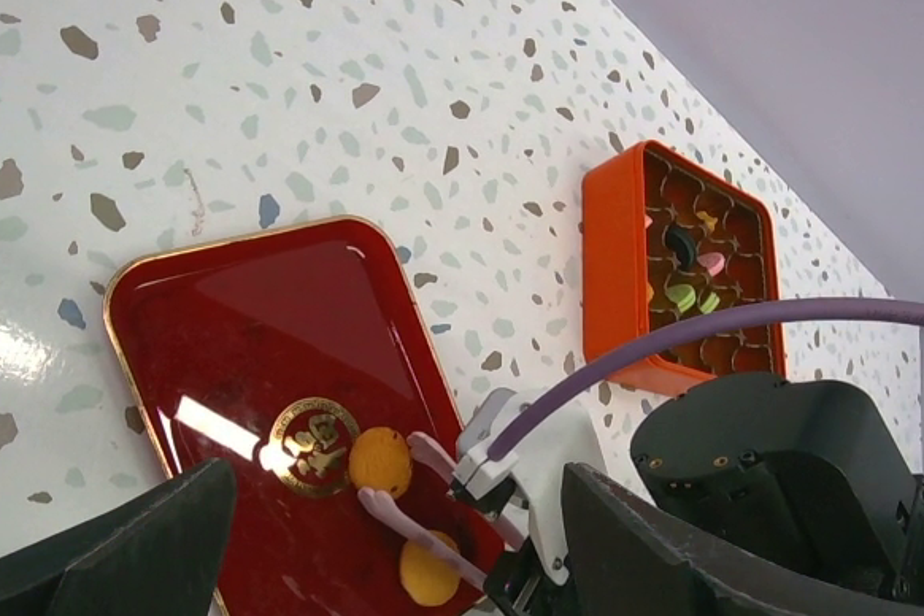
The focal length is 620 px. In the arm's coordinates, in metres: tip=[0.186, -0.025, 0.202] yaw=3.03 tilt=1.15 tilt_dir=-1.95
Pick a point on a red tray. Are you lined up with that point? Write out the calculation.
Red tray: at (246, 338)
Going straight down, the gripper lands at: (208, 498)
Error right in the image ≈ 0.013 m
Error up in the image ≈ 0.085 m
Image right, in the arm's axes = (cos(yaw), sin(yaw)) = (cos(3.03), sin(3.03)) = (-0.994, 0.111)
Image up, in the arm's axes = (-sin(yaw), cos(yaw)) = (-0.111, -0.994)
Move = error right × image right + error up × image up = 0.013 × (-0.994, 0.111) + 0.085 × (-0.111, -0.994) = (-0.022, -0.083) m
Target = tip + move = (0.186, -0.025) + (-0.022, -0.083) = (0.164, -0.108) m
Length of the move = √((-0.022)² + (-0.083)²) = 0.086 m
Lined up (within 0.02 m)? 0.086 ≥ 0.02, so no
